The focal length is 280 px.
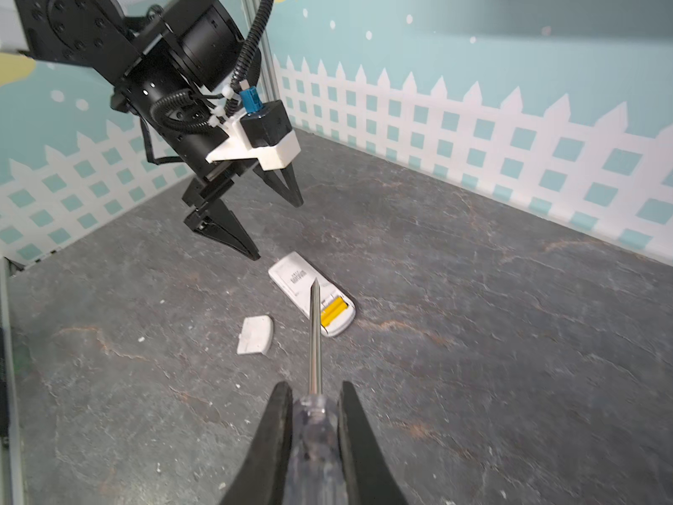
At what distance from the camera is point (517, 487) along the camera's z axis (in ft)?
0.889

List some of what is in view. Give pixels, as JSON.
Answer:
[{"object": "screwdriver", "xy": [315, 337]}]

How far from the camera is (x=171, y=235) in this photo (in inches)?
21.00

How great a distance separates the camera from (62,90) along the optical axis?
499mm

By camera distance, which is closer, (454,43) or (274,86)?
(454,43)

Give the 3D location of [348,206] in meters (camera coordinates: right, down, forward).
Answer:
(0.021, -0.082, 0.537)

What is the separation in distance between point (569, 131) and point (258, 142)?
448 mm

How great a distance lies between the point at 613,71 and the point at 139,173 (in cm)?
87.9

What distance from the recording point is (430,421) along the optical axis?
0.307 metres

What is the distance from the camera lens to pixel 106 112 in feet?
1.848

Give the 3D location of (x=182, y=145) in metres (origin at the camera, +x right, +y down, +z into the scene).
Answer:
(-0.158, -0.102, 0.273)

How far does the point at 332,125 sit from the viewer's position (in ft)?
2.420

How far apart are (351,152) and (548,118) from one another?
0.359 metres

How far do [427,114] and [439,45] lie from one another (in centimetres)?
10.7

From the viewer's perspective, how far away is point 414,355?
1.151ft

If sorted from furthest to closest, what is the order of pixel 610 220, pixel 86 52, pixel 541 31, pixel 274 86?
pixel 274 86 → pixel 610 220 → pixel 541 31 → pixel 86 52

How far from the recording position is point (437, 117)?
1.775 ft

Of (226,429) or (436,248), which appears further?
(436,248)
